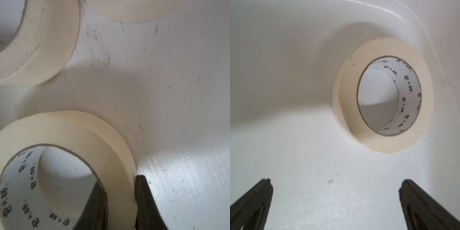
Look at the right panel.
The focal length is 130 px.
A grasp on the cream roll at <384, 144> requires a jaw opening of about 11.6 centimeters.
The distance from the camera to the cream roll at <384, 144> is 14.3 centimeters.
